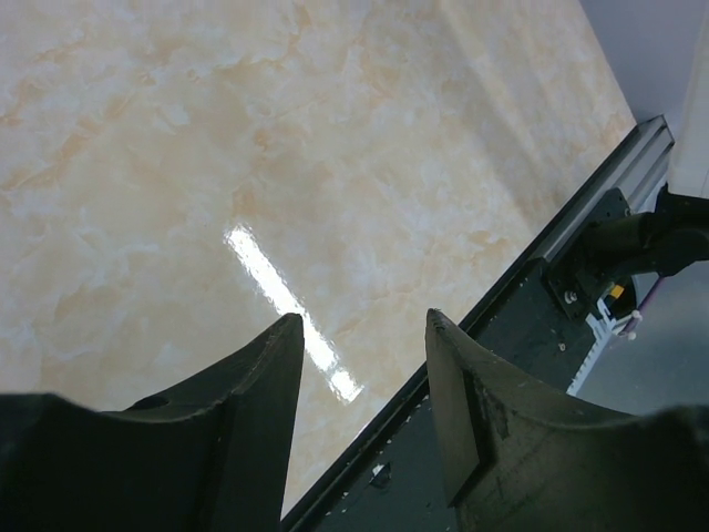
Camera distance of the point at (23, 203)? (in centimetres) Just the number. 22.4
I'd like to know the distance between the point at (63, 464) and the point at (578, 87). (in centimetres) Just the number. 62.6
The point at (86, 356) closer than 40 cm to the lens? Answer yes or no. yes
